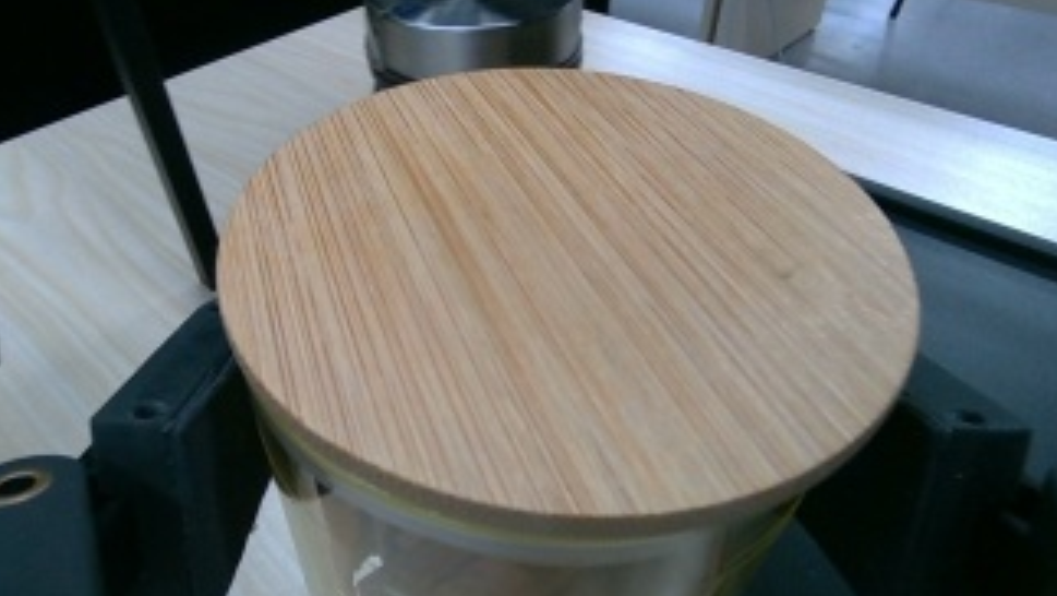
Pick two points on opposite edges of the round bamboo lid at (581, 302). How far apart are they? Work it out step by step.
Physical span ≈ 6.6 cm
Endpoints: (224, 302), (914, 302)
Span in the image = 914 − 224 = 690 px
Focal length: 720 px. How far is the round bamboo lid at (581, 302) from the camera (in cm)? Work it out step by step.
Depth = focal length × physical span ÷ span in the image = 720 × 6.6 ÷ 690 = 6.9 cm
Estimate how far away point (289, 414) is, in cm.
5.9
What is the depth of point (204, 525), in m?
0.072
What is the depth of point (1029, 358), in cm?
22.4
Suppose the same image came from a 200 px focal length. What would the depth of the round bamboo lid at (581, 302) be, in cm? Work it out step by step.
Depth = focal length × physical span ÷ span in the image = 200 × 6.6 ÷ 690 = 1.9 cm
